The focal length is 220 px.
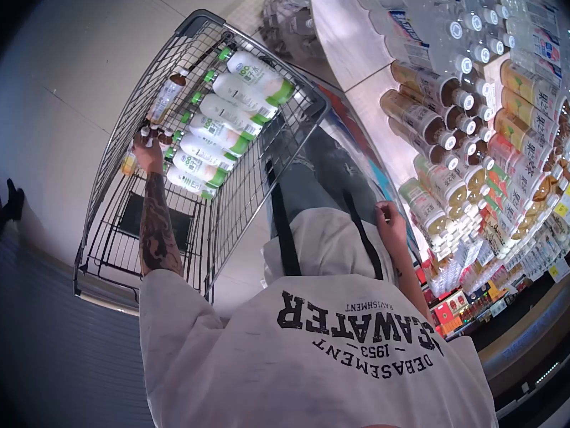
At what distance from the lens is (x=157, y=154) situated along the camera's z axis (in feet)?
1.620

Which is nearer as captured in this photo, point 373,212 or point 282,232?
point 282,232

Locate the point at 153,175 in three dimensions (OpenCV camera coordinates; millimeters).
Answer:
(-305, -91, 438)

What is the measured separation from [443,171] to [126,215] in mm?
993

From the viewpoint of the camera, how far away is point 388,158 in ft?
1.834

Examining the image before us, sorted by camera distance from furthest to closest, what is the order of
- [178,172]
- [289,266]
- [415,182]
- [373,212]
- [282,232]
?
[178,172]
[415,182]
[373,212]
[282,232]
[289,266]

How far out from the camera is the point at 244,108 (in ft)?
1.979

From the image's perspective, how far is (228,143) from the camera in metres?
0.688

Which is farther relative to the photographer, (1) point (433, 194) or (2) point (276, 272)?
(1) point (433, 194)

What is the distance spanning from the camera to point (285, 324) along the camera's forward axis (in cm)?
22.4

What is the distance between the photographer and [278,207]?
1.675 ft

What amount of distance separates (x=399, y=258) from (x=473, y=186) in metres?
0.324

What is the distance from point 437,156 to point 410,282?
0.928 feet

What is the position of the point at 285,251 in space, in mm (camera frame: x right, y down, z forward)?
(1, 76, 439)

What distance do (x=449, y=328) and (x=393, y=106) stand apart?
447.2 centimetres

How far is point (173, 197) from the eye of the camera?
789 millimetres

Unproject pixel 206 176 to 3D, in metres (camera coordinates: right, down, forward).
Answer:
(-0.299, -0.141, 0.791)

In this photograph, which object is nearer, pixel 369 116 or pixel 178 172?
pixel 369 116

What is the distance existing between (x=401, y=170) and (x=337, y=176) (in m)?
0.214

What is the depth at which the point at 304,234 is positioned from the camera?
44.4cm

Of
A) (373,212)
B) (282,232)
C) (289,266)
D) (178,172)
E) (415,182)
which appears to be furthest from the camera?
(178,172)

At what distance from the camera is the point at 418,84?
31.3cm

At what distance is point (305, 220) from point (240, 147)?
0.398 m
